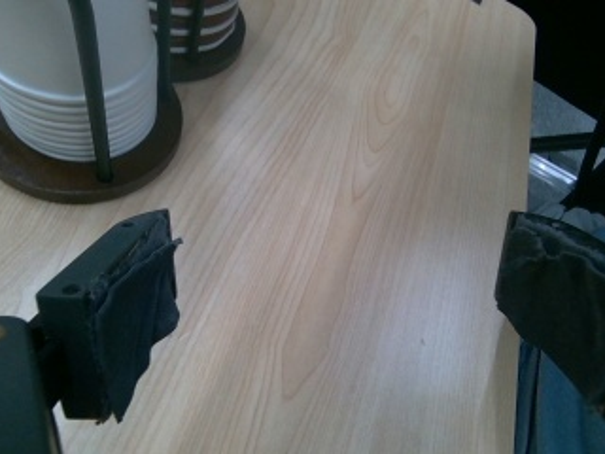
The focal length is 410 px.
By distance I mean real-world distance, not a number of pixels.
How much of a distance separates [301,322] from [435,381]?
3.19 inches

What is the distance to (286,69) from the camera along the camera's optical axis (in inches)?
11.90

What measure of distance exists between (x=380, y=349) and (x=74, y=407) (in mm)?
178

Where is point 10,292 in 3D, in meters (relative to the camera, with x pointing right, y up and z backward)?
(-0.131, -0.029, -0.181)

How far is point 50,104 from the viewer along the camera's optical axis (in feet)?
0.562

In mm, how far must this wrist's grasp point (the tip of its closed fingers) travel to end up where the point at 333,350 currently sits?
121

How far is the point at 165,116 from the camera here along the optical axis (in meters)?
0.236

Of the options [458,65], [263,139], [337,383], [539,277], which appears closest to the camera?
[539,277]

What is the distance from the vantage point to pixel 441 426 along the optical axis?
21.4 centimetres

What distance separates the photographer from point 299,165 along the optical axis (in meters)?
0.264

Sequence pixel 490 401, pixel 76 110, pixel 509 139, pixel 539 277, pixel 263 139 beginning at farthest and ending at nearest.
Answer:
pixel 509 139 > pixel 263 139 > pixel 490 401 > pixel 76 110 > pixel 539 277

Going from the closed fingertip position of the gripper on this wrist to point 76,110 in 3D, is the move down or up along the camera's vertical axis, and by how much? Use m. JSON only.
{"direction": "up", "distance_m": 0.052}

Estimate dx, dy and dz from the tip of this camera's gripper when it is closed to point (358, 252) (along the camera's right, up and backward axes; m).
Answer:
(0.026, -0.013, -0.136)

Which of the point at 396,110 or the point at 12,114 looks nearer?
the point at 12,114

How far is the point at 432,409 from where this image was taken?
8.52 inches

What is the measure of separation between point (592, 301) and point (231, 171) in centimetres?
20.6

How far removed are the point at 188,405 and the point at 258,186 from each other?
126mm

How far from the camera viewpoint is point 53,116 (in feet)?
0.579

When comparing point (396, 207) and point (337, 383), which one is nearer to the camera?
point (337, 383)

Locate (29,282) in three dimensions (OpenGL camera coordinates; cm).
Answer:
(-12.5, -2.6, -18.5)

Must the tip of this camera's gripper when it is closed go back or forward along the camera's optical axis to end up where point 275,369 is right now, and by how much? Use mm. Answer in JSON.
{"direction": "forward", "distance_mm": 89}

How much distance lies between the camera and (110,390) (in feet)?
0.231

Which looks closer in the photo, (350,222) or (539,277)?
(539,277)

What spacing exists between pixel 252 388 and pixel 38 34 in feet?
0.560

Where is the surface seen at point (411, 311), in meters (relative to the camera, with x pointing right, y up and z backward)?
(0.063, -0.049, -0.240)

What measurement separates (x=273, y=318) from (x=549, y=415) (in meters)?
0.151

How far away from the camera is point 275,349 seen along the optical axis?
8.10 inches
